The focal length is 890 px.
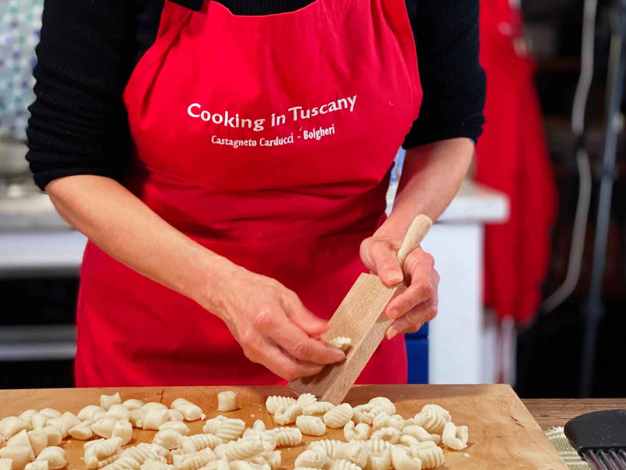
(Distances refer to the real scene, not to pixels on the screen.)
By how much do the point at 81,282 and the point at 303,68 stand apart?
450 mm

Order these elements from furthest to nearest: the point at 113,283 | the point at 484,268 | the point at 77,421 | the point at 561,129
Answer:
the point at 561,129
the point at 484,268
the point at 113,283
the point at 77,421

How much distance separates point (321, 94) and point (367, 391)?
0.35 meters

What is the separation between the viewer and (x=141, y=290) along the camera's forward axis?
116 cm

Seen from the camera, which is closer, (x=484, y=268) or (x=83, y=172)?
(x=83, y=172)

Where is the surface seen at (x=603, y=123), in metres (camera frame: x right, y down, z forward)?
(1.20, -0.46, 3.73)

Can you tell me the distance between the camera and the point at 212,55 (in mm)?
1051

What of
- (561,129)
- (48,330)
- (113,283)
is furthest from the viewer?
(561,129)

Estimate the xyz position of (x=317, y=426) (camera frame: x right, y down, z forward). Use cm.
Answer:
(1, 20, 92)

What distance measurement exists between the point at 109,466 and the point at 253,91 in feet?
1.51

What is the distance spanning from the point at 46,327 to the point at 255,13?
97 cm

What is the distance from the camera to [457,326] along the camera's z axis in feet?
5.92

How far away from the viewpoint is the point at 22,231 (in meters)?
1.75

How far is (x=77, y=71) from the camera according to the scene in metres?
1.04

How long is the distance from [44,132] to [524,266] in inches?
69.8

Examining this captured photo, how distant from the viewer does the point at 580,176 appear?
3190mm

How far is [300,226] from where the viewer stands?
1146 millimetres

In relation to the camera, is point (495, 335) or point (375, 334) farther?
point (495, 335)

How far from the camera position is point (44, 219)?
5.68 ft

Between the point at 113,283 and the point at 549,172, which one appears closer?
the point at 113,283

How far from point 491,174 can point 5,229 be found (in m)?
1.33

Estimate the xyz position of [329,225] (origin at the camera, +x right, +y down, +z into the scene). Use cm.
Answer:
(2, -1, 117)

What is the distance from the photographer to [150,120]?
1073 mm
